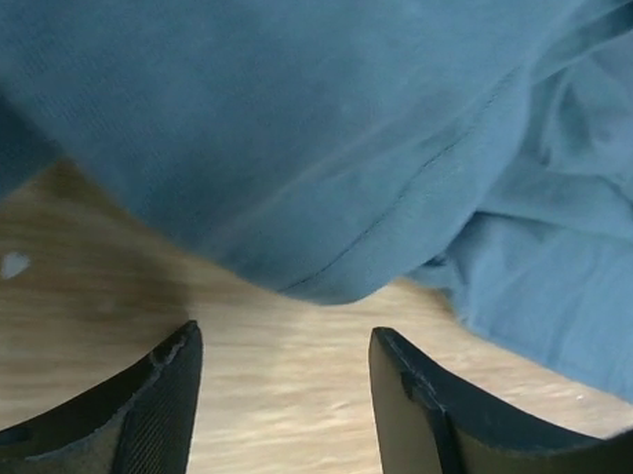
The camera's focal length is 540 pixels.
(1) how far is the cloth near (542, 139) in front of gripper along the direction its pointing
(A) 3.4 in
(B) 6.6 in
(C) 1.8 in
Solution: (A) 3.4 in
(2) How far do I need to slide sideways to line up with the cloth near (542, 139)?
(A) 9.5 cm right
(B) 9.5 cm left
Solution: (A) 9.5 cm right
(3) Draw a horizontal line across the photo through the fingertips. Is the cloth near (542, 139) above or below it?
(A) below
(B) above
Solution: (B) above
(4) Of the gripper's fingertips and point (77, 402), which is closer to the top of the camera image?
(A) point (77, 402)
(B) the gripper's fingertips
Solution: (B) the gripper's fingertips
